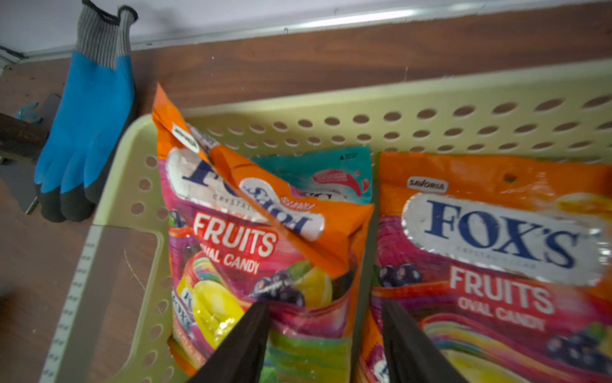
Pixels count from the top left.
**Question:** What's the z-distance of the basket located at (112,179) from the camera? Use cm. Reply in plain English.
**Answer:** The distance between the lens and the basket located at (112,179) is 13.1cm.

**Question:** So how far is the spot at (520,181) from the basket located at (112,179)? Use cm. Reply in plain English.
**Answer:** Measured in 3D, the distance from the spot at (520,181) to the basket located at (112,179) is 24.7cm.

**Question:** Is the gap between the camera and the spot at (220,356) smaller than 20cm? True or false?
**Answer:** True

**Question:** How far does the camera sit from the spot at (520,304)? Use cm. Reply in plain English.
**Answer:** The spot at (520,304) sits 11.4cm from the camera.

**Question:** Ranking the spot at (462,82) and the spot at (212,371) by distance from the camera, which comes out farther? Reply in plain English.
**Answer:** Given the spot at (462,82) and the spot at (212,371), the farther one from the lens is the spot at (462,82).

